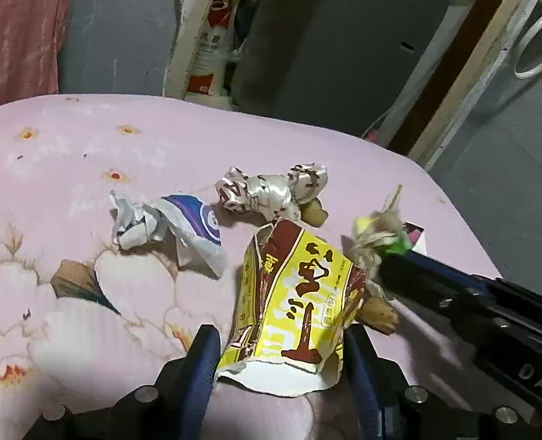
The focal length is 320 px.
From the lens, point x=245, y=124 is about 25.5 centimeters away.
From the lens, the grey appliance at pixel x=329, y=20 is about 83.8 centimeters away.
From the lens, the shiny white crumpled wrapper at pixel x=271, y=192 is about 17.0 centimeters away.
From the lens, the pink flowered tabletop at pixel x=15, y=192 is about 12.1 centimeters away.
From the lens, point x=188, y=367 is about 8.5 centimeters away.
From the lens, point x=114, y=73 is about 49.8 centimeters away.
